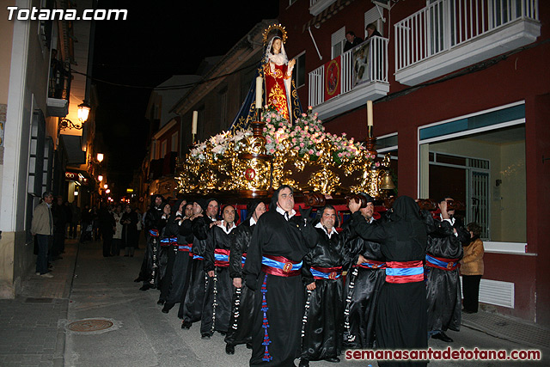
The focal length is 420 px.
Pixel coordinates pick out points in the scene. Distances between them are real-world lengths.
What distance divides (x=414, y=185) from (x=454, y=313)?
3.86 m

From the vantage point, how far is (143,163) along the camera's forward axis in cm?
4931

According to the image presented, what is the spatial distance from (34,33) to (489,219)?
11.4 metres

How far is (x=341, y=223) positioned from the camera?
22.9ft

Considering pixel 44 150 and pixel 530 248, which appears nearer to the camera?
pixel 530 248

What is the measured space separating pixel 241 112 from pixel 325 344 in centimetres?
485

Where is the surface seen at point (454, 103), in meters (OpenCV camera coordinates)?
(3.69, -1.65, 8.55)

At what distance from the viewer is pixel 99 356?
4945 mm

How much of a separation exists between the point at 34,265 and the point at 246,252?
25.8ft

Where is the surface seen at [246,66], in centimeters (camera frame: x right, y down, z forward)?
(-120, -485, 1723)

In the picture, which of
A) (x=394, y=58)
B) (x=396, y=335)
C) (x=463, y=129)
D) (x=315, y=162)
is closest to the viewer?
(x=396, y=335)

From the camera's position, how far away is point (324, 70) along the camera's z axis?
11836mm

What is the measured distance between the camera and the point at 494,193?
10.7m

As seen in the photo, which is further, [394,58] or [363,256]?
[394,58]

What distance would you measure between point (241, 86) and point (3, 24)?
10.4m

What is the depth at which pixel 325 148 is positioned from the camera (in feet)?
22.5

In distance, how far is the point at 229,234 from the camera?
6.00 m

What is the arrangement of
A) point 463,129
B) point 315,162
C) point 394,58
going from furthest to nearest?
point 394,58, point 463,129, point 315,162

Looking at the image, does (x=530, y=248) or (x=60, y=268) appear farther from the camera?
(x=60, y=268)

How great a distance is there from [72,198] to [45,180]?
2003cm

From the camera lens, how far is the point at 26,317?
6309 millimetres

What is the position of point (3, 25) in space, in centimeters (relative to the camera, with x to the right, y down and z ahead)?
(-509, -296, 777)

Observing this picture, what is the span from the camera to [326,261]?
199 inches
